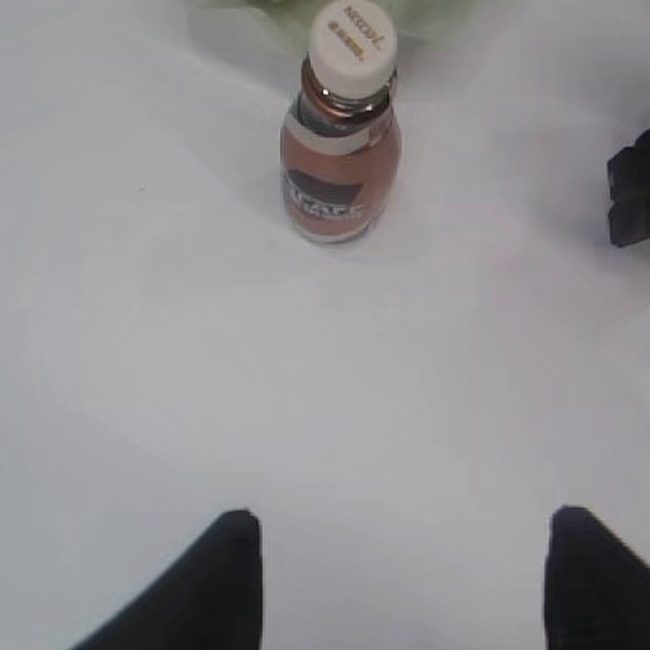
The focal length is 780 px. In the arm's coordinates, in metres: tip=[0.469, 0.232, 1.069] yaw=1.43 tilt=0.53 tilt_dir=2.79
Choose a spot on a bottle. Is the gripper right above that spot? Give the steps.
Bottle: at (341, 132)
Going straight down, the gripper lands at: (325, 504)
Error right in the picture ≈ -0.003 m
Error up in the picture ≈ 0.153 m
Picture right, in the arm's axes = (cos(yaw), sin(yaw)) = (cos(1.43), sin(1.43)) = (0.140, 0.990)
Picture up, in the arm's axes = (-sin(yaw), cos(yaw)) = (-0.990, 0.140)
Move = error right × picture right + error up × picture up = -0.003 × (0.140, 0.990) + 0.153 × (-0.990, 0.140) = (-0.152, 0.018) m
Goal = tip + move = (0.469, 0.232) + (-0.152, 0.018) = (0.317, 0.250) m
Length of the move = √((-0.152)² + 0.018²) = 0.153 m
Lined up (within 0.02 m)? 0.153 ≥ 0.02, so no
